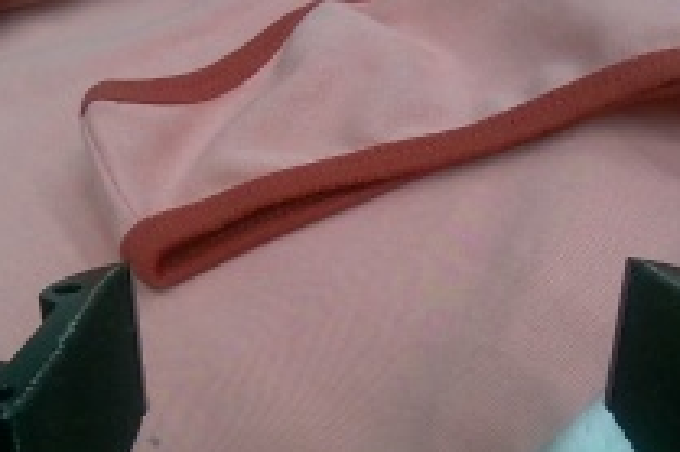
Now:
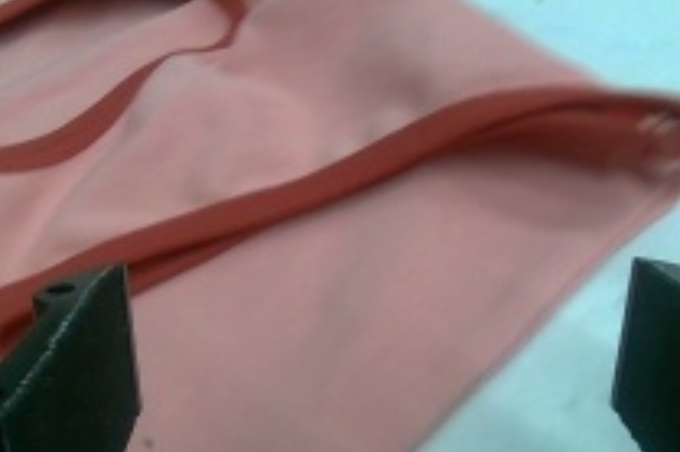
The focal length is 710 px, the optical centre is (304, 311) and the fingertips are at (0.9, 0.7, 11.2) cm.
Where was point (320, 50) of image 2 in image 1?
[478, 3]
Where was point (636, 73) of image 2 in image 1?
out of view
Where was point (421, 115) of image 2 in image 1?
[594, 69]
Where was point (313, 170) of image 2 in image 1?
[477, 120]
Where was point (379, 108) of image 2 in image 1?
[546, 62]
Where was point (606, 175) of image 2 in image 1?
out of view
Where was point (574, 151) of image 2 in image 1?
out of view
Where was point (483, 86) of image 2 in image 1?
[662, 41]
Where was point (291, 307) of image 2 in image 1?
[460, 251]
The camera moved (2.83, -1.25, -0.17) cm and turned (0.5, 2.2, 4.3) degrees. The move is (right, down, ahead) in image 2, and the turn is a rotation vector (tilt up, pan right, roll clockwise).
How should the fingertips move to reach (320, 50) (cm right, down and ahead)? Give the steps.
In image 1: (478, 3)
Lens distortion: small
With the camera's turn undone = (478, 3) rotated by (-0.5, -2.2, -4.3) degrees = (426, 2)
Shift in x = 426 - 320 = 106 px
Pixels from centre = 426 - 304 = 122 px
Depth = (focal length × move right - pixels from centre × move ahead) / shift = (710 × 2.83 - 122 × (-0.17)) / 106 = (2009.3 - (-20.74)) / 106 = 2030.04 / 106 = 19.2 cm
Right of the camera = (x - centre x) × depth / focal length = (320 - 304) × 19.2 / 710 = 0.4 cm
Down from the camera = (y - centre y) × depth / focal length = (50 - 311) × 19.2 / 710 = -7.1 cm
Offset = (right, down, depth) - fingertips = (0.4, -7.1, 19.2) - (0.9, 0.7, 11.2) = (-0.5, -7.8, 8.0) cm
Between the fingers? no
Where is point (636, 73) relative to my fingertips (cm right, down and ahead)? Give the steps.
In image 1: out of view, so can't triangulate
Depth by eye ≈ 18.4 cm
Right of the camera = (x - centre x) × depth / focal length = (636 - 304) × 18.4 / 710 = 8.6 cm
Down from the camera = (y - centre y) × depth / focal length = (73 - 311) × 18.4 / 710 = -6.2 cm
Offset = (right, down, depth) - fingertips = (8.6, -6.2, 18.4) - (0.9, 0.7, 11.2) = (7.7, -6.9, 7.2) cm
Between the fingers? no
